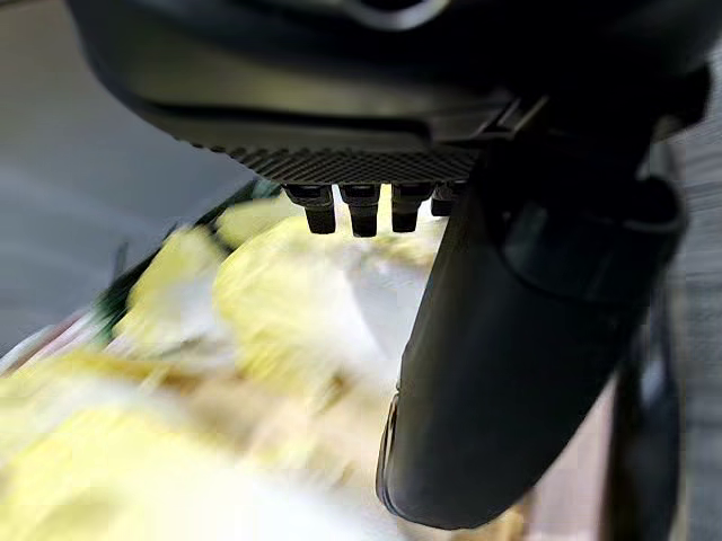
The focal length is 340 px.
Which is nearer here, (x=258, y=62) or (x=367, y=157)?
(x=258, y=62)

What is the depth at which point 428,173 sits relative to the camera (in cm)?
7.1

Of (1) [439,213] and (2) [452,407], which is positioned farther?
(1) [439,213]

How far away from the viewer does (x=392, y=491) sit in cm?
9.0

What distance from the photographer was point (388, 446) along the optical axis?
3.80 inches

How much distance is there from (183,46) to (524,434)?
8.0 centimetres

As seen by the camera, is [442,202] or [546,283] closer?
[546,283]

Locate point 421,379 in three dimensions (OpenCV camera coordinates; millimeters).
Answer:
(9, 19, 69)

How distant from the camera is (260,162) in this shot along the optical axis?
7.2 centimetres

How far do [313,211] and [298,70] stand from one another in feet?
0.366

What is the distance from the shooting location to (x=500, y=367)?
0.057 meters

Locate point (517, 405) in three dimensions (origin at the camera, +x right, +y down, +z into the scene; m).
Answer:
(0.024, 0.021, 0.061)

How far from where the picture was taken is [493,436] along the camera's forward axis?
6.7 cm

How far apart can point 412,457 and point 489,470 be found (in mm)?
17

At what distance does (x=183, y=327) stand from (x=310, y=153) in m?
0.273

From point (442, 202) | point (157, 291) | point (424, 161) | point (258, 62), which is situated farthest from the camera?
point (157, 291)

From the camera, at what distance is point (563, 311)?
0.050m

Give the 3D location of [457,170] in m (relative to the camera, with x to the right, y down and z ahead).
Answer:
(0.015, -0.023, 0.068)

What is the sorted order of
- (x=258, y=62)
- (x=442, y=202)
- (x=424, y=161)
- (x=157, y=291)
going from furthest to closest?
1. (x=157, y=291)
2. (x=442, y=202)
3. (x=424, y=161)
4. (x=258, y=62)

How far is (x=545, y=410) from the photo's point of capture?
0.199ft

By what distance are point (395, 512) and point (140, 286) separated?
0.343 m

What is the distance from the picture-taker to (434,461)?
7.6 centimetres

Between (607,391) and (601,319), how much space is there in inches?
2.67
